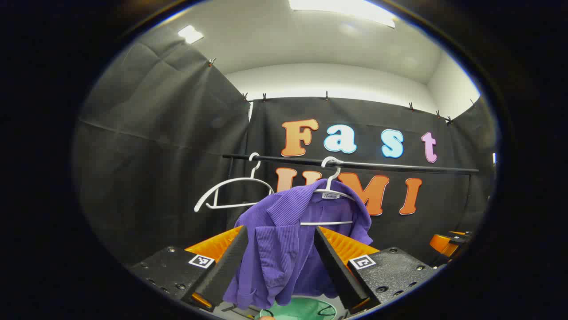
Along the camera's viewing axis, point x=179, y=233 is 17.5 inches out.
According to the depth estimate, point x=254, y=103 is 47.7 inches from the camera.
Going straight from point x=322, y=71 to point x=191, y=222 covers 85.8 inches.
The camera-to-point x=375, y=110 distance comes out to 34.8 inches.
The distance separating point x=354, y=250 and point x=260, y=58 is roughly 98.3 inches.
